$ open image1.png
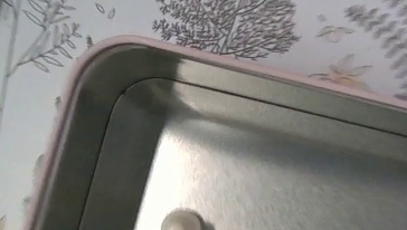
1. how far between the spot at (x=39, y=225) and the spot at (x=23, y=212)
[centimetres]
5.8 cm
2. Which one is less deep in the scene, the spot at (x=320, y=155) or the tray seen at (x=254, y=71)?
the tray seen at (x=254, y=71)
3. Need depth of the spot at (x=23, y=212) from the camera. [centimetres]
20.9 cm
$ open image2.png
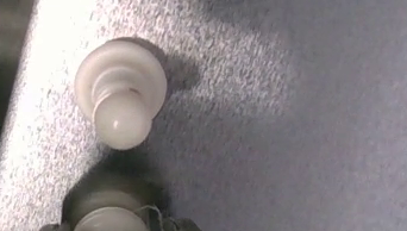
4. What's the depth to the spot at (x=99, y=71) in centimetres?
8.3 cm
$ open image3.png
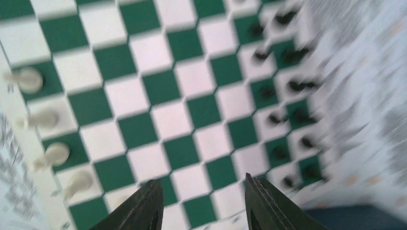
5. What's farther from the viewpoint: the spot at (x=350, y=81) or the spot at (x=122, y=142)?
the spot at (x=350, y=81)
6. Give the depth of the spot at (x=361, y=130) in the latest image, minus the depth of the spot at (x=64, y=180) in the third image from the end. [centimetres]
9.7 cm
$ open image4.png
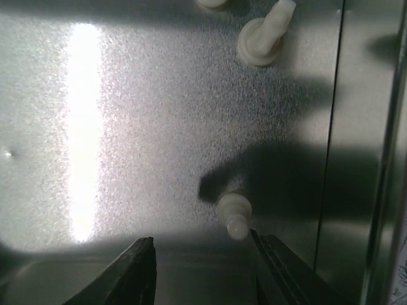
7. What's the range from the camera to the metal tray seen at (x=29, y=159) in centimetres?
12.6 cm
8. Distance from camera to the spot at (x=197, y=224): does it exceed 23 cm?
no
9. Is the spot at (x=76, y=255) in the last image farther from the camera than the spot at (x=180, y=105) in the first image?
no
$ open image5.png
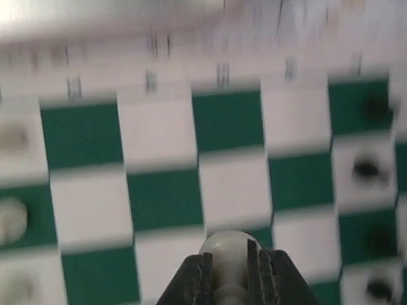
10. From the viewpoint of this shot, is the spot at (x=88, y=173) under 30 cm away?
yes
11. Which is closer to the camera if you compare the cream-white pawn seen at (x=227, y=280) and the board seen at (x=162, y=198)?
the cream-white pawn
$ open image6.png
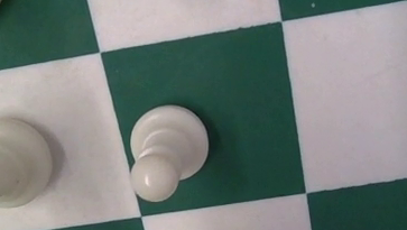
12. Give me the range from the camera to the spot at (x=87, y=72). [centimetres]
10.1 cm
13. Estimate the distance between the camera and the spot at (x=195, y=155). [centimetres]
9.7 cm
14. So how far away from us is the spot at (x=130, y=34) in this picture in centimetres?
9.8 cm
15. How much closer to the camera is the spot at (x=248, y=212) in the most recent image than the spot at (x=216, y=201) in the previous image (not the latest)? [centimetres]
12.7 cm
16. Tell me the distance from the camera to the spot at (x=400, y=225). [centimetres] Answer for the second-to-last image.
24.8 cm
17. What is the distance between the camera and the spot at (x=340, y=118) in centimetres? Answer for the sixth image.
9.9 cm
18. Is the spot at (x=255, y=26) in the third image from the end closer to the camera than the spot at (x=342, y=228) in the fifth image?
yes
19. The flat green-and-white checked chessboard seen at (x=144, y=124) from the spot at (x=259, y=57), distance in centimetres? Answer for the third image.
14.8 cm
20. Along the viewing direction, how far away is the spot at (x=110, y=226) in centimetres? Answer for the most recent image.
10.9 cm
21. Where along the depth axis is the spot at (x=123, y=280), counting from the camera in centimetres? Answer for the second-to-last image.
23.2 cm
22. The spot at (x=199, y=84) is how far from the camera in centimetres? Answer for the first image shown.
20.6 cm
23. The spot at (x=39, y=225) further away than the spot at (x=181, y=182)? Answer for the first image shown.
no
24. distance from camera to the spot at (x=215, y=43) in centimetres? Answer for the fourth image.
11.3 cm
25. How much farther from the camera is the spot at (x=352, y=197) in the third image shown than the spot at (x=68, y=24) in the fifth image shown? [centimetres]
6.6 cm
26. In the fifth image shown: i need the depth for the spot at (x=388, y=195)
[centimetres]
24.5 cm
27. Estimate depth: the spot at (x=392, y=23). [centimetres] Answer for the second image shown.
9.7 cm
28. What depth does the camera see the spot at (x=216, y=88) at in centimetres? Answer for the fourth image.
11.7 cm
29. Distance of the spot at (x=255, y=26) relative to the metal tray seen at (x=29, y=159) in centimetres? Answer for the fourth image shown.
11.6 cm
